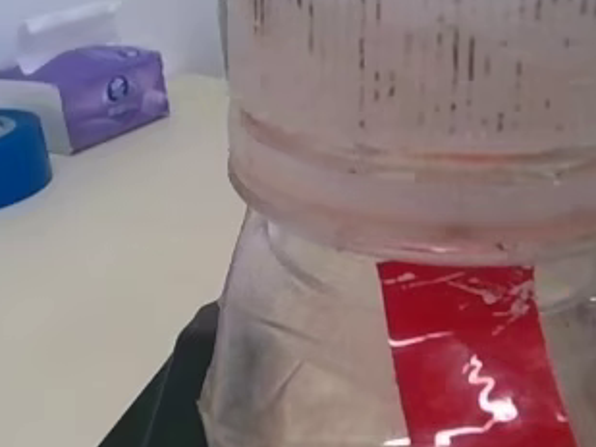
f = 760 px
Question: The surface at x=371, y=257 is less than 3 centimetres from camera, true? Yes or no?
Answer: no

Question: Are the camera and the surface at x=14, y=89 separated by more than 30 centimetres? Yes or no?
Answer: yes

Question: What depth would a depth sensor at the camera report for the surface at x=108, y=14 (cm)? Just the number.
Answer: 69.8

